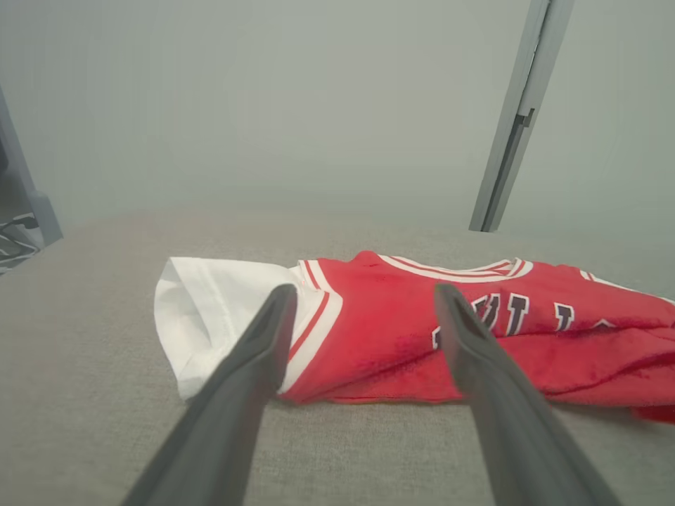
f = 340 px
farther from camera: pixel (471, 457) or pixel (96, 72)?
pixel (96, 72)

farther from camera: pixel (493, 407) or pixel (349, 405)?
pixel (349, 405)

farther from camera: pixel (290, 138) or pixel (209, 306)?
pixel (290, 138)

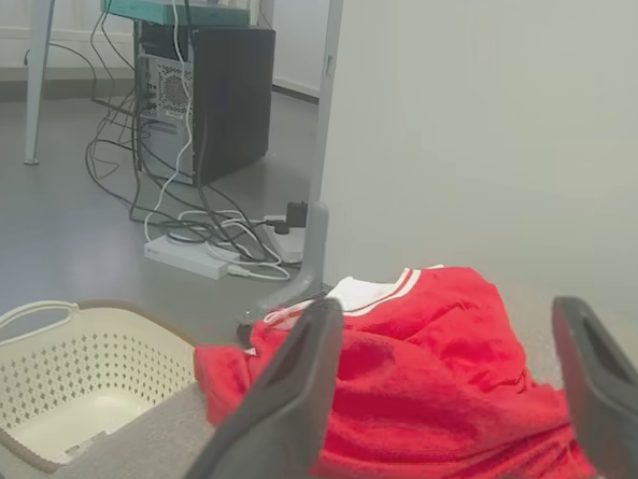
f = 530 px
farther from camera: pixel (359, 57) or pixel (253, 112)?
pixel (253, 112)

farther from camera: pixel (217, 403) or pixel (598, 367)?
pixel (217, 403)

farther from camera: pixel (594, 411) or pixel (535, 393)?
pixel (535, 393)

